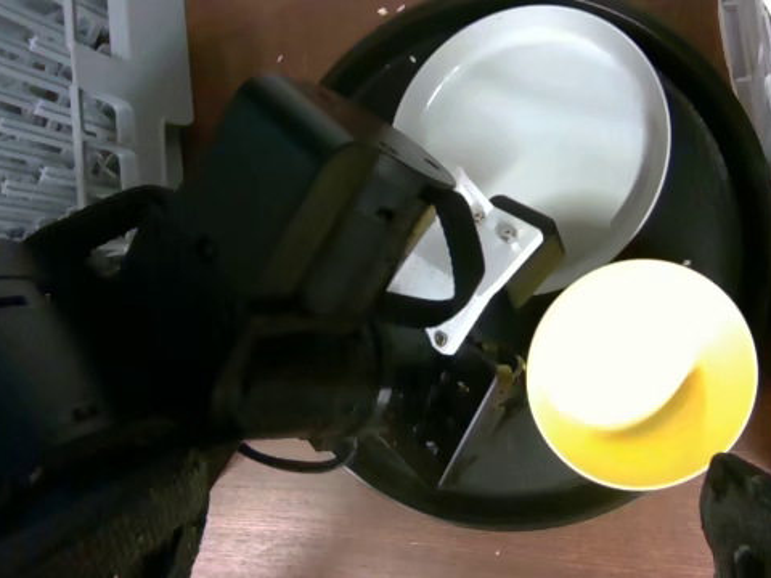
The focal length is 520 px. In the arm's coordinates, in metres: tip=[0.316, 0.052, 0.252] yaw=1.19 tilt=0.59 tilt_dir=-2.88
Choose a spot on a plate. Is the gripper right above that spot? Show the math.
Plate: pixel (532, 105)
Going straight down, the gripper lands at: (597, 362)
Error right in the image ≈ -0.045 m
Error up in the image ≈ 0.167 m
Image right, in the arm's axes = (cos(yaw), sin(yaw)) = (cos(1.19), sin(1.19)) = (0.372, 0.928)
Image up, in the arm's axes = (-sin(yaw), cos(yaw)) = (-0.928, 0.372)
Move = error right × image right + error up × image up = -0.045 × (0.372, 0.928) + 0.167 × (-0.928, 0.372) = (-0.172, 0.020) m
Target = tip + move = (0.316, 0.052) + (-0.172, 0.020) = (0.144, 0.072) m
Distance to move = √((-0.172)² + 0.020²) = 0.173 m
Lined up (within 0.02 m)? 0.173 ≥ 0.02, so no
